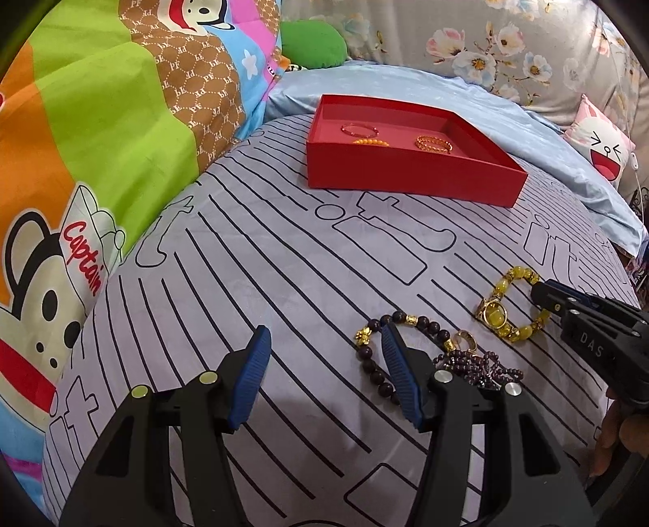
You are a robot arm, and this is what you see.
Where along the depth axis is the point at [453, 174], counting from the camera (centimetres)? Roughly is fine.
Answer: Somewhere near 21 cm.
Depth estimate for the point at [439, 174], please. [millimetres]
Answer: 210 mm or so.
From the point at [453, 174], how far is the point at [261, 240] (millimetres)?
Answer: Close to 188 mm.
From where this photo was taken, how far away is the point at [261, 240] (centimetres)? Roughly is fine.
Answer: It's 19 cm away.
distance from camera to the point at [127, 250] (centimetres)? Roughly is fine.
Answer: The camera is 18 cm from the point at [127, 250].
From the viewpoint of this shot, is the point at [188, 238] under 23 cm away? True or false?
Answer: True.
